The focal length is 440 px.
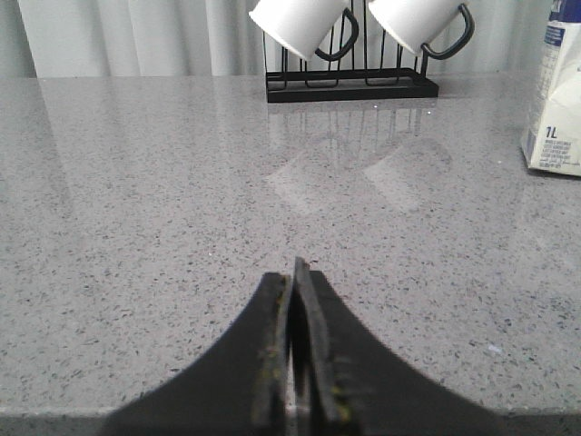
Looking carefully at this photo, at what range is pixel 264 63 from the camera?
0.71 metres

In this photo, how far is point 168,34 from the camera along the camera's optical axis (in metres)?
0.71

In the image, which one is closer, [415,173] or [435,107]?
[415,173]

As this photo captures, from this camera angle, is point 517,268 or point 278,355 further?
point 517,268

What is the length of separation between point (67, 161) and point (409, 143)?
1.049 ft

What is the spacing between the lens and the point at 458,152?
1.350ft

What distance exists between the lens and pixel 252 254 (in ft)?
0.87

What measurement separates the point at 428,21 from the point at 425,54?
42 mm

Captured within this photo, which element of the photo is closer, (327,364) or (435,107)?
(327,364)

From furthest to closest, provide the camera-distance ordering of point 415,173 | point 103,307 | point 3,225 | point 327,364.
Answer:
point 415,173, point 3,225, point 103,307, point 327,364

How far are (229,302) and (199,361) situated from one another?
15.7cm

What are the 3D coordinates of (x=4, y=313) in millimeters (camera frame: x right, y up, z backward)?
(-142, -57, -222)

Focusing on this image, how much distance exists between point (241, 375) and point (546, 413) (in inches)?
6.05

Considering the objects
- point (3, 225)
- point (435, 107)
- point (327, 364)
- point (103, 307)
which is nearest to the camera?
point (327, 364)

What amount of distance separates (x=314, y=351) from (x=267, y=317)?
0.01m

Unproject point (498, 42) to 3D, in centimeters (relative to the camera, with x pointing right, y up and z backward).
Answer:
(33.9, 25.4, -73.2)

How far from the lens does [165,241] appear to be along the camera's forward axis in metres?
0.28

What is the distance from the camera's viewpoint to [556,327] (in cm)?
20.8

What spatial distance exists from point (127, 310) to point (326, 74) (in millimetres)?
543

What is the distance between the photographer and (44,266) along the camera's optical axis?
257 mm

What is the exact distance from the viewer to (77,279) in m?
0.25

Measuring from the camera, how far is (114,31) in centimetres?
71.4

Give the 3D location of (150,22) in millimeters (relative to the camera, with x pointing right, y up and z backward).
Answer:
(-219, 272, -695)
